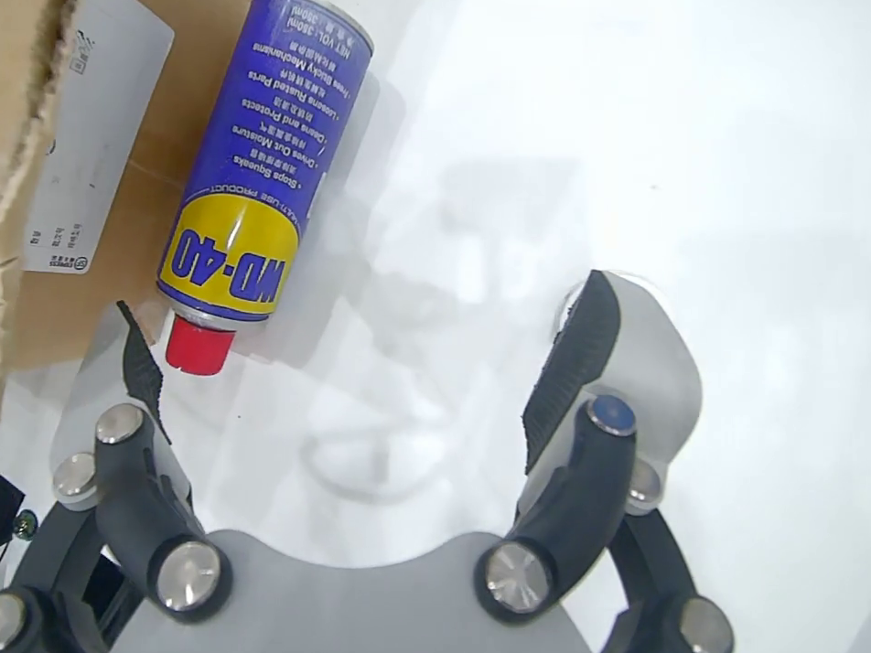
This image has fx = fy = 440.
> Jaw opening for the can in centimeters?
6.2
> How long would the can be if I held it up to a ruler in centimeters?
20.4
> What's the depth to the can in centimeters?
20.5
